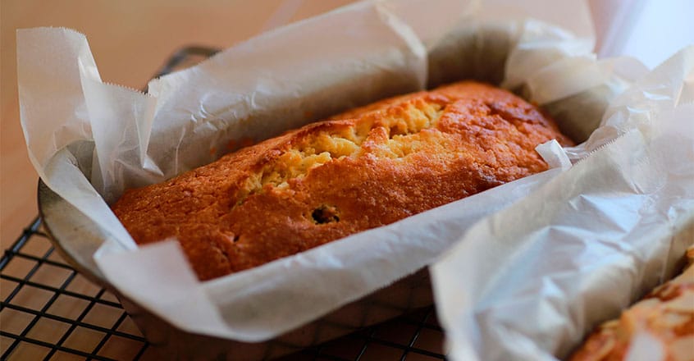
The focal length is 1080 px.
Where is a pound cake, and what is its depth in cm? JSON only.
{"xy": [342, 176], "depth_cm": 41.6}
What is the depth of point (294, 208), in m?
0.406
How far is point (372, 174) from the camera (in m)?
0.417
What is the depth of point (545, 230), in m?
0.387
